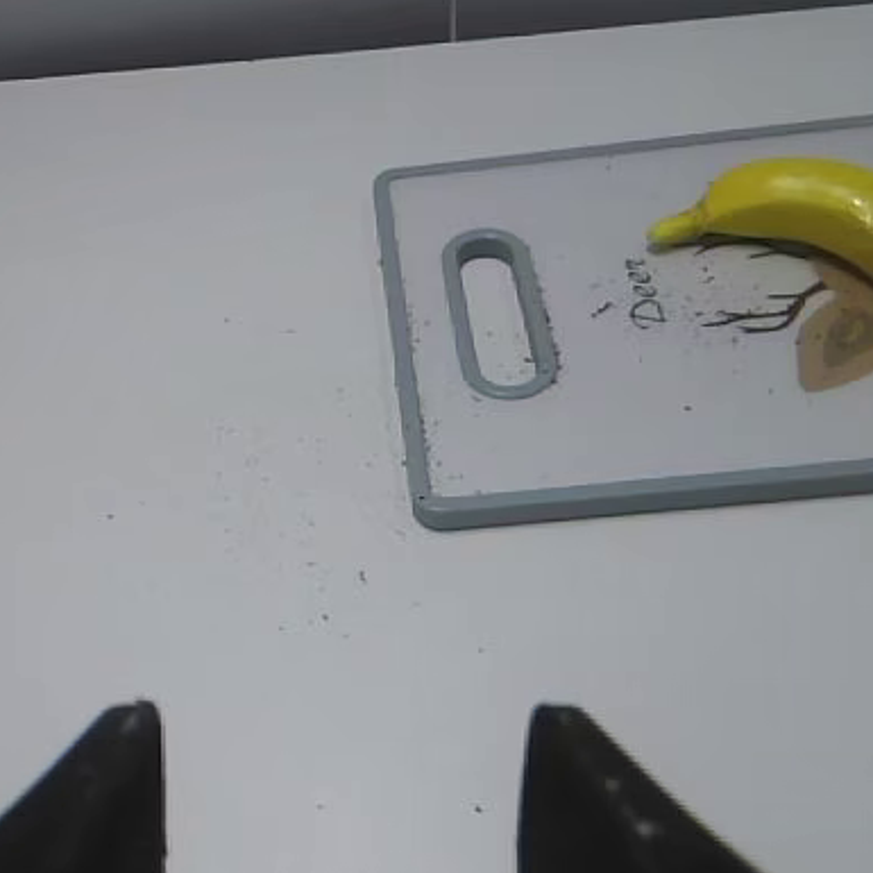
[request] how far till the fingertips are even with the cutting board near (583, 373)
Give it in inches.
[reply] 13.6 in
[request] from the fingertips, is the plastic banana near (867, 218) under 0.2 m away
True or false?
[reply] false
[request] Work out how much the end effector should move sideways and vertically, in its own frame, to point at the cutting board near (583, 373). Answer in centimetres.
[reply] right: 10.3 cm / down: 4.2 cm
